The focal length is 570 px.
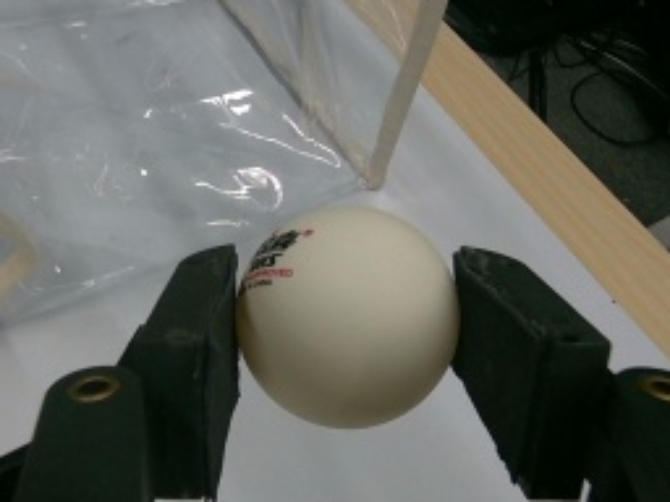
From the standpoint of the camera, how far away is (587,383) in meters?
0.070

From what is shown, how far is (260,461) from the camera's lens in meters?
0.244

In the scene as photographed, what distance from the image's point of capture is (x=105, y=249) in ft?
0.917

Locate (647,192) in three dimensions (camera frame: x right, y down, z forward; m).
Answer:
(0.751, -0.142, 1.415)

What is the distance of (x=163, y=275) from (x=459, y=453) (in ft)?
0.547

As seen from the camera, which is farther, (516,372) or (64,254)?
(64,254)

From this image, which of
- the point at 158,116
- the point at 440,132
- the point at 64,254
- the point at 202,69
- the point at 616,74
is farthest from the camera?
the point at 616,74

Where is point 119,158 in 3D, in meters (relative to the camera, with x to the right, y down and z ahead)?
(-0.121, -0.052, 0.312)

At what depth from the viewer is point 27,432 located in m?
0.226

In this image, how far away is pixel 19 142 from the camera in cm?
30.1

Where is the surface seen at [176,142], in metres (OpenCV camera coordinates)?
(-0.093, -0.064, 0.329)

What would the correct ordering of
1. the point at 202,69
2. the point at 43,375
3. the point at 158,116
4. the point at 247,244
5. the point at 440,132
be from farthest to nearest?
the point at 440,132, the point at 202,69, the point at 158,116, the point at 247,244, the point at 43,375

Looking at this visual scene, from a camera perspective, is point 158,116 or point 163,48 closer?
point 158,116

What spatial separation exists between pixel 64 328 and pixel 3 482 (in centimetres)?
21.2

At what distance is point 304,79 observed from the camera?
0.383 m

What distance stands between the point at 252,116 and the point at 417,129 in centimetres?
11.1

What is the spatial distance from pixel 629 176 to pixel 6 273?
1492 millimetres

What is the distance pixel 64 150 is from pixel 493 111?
0.313m

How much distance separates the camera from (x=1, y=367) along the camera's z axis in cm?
23.6

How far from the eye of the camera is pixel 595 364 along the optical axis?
6.9cm

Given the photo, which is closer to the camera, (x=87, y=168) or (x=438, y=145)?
(x=87, y=168)

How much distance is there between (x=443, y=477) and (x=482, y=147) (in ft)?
0.809

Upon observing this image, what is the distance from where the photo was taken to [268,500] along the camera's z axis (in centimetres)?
23.7
